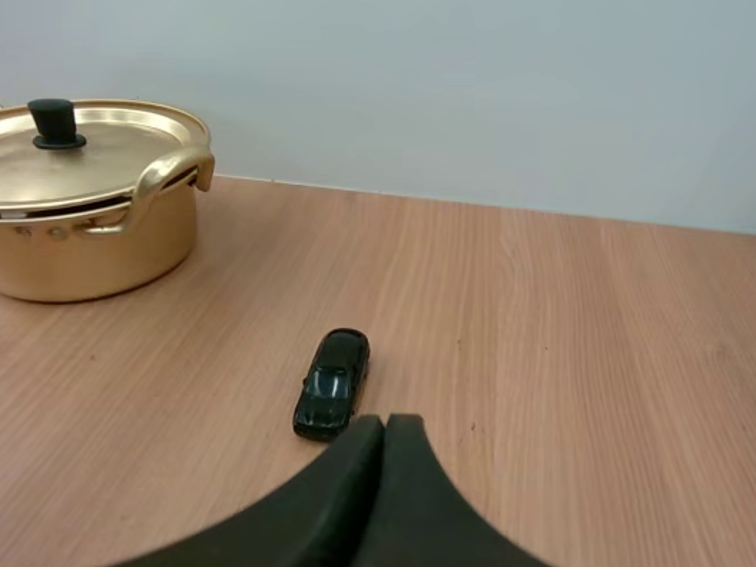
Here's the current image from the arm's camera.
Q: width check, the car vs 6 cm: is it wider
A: No.
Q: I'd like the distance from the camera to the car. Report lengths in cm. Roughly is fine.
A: 28 cm.
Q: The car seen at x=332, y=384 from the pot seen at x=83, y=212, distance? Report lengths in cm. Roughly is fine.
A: 16 cm.
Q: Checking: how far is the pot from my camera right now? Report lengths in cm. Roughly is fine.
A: 29 cm.
